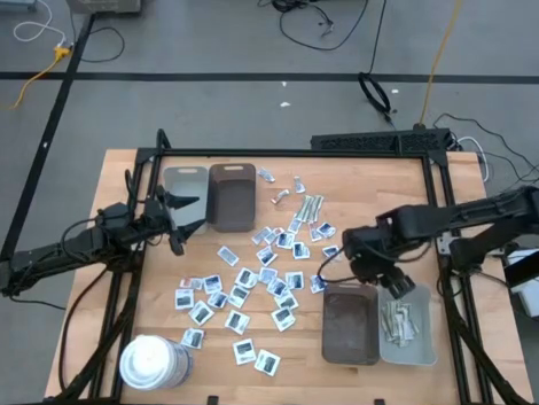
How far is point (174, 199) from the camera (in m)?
0.907
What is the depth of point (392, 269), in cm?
81.3
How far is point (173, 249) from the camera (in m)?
0.844
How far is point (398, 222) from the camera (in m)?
0.675
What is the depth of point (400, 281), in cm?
78.3
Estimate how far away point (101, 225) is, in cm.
80.1
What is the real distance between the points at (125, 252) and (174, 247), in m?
0.163
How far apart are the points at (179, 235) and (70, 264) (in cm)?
28.8
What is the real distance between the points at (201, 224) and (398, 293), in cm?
48.5
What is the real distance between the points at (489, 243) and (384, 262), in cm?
25.8
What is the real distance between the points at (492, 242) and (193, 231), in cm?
69.3
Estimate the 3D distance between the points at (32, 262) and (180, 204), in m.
0.351
